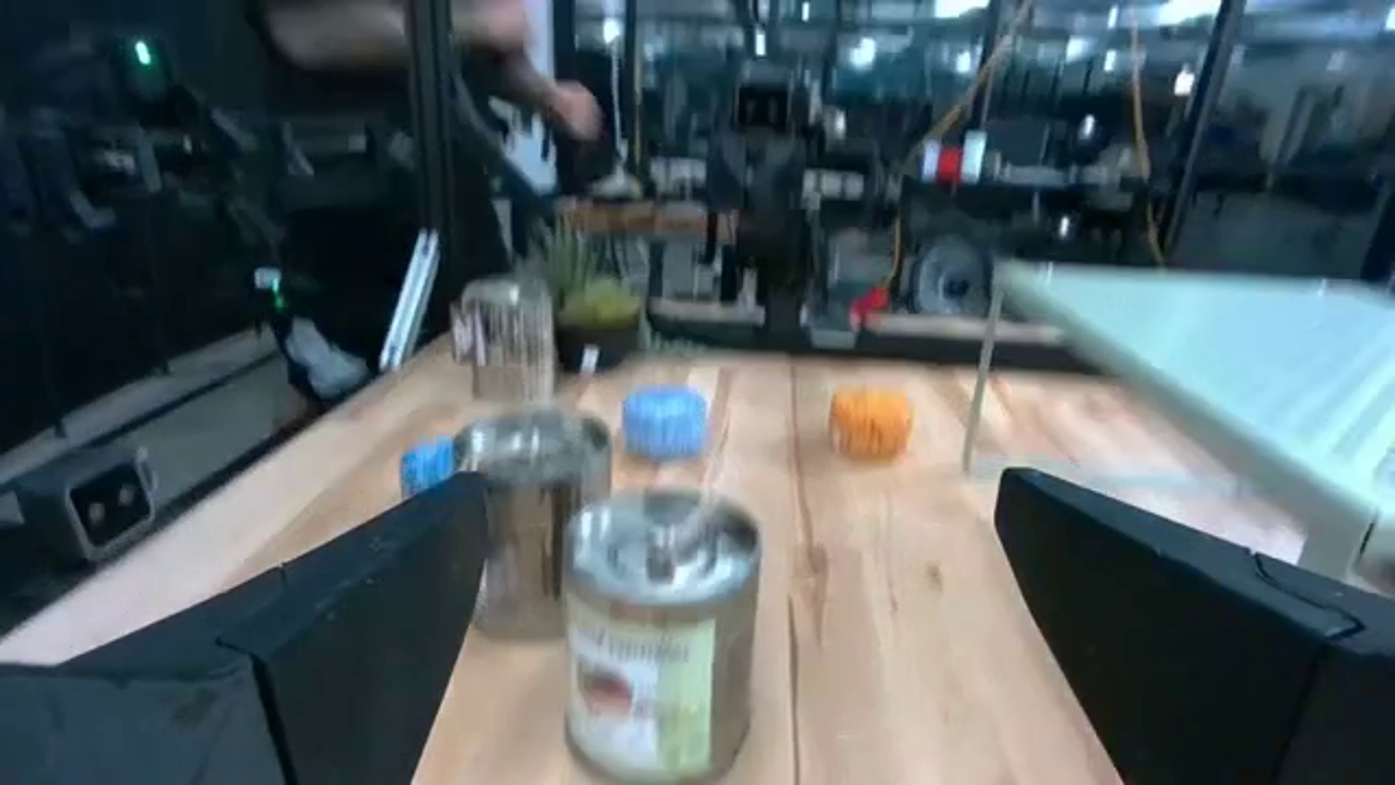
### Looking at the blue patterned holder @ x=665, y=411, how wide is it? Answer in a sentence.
It's about 62 mm across.

